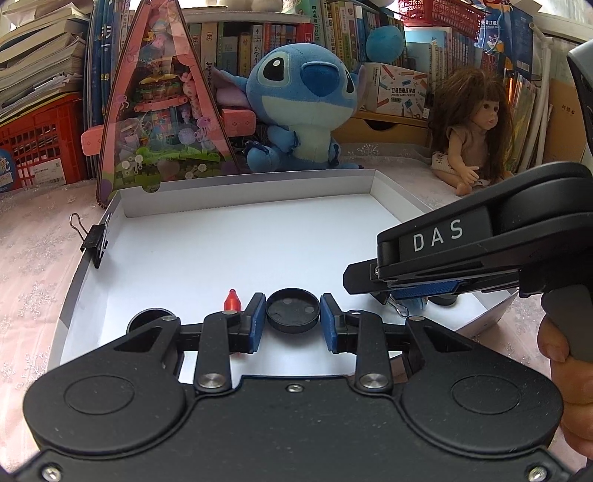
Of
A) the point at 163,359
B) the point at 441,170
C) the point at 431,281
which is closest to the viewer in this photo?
the point at 163,359

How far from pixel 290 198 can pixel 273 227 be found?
59 millimetres

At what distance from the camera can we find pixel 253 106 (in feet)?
1.045

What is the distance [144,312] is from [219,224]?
0.423ft

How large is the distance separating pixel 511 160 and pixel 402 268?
737mm

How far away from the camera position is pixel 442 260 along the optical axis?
77 millimetres

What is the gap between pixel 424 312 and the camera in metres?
0.184

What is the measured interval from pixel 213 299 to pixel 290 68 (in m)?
0.260

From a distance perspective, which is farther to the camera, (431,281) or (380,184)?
(380,184)

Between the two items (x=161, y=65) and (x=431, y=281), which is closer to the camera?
(x=431, y=281)

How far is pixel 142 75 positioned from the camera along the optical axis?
0.759ft

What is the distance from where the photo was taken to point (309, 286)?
20.1 cm

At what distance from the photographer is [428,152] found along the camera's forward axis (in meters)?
0.496

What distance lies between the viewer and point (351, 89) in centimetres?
31.8

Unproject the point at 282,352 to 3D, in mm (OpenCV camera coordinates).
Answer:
(-7, 69, 152)

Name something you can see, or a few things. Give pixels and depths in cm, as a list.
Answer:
- white tray (240, 200): 29.3 cm
- blue plush (300, 100): 29.4 cm
- black round lid (292, 310): 16.7 cm
- pink triangular toy box (162, 111): 26.9 cm
- doll (474, 134): 40.9 cm

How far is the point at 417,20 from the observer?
1.461 feet

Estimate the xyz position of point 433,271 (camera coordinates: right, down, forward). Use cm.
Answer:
(4.8, 1.3, 8.8)
